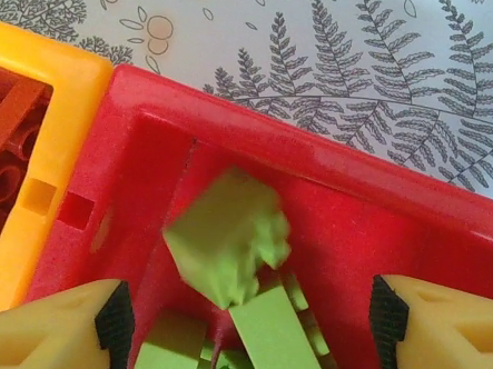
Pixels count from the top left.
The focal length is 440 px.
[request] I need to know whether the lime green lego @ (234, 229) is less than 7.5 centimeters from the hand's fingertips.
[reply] Yes.
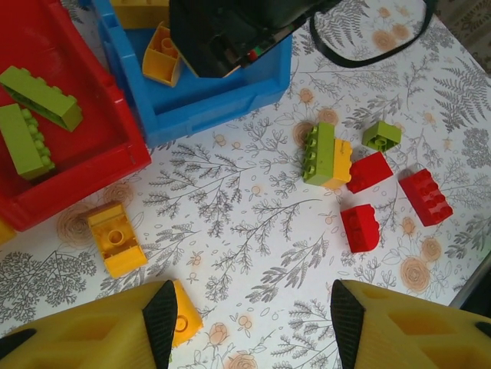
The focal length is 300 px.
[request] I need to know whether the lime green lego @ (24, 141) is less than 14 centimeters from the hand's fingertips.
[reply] No.
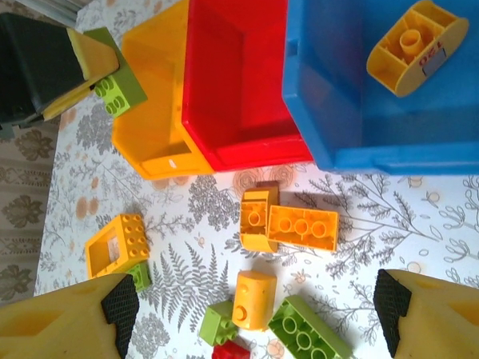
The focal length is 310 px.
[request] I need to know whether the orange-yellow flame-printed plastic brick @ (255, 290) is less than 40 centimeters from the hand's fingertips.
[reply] Yes.
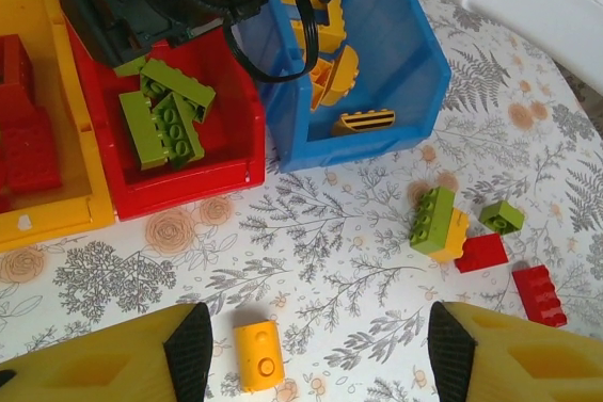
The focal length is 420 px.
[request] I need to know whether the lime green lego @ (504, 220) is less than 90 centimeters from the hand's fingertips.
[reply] Yes.
